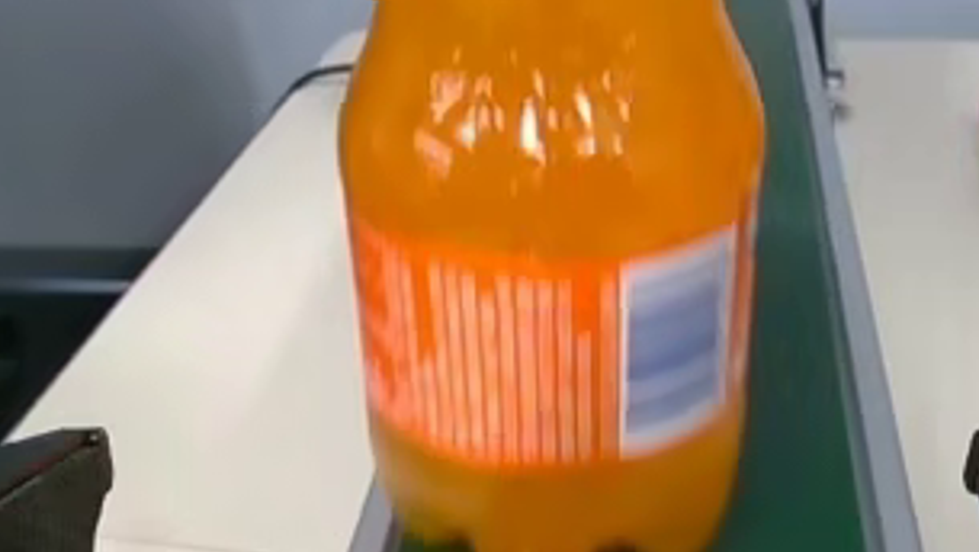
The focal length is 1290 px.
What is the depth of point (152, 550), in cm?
34.3
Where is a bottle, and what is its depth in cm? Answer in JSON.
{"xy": [553, 232], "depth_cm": 17.1}
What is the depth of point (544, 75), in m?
0.168
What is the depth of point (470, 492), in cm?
19.2
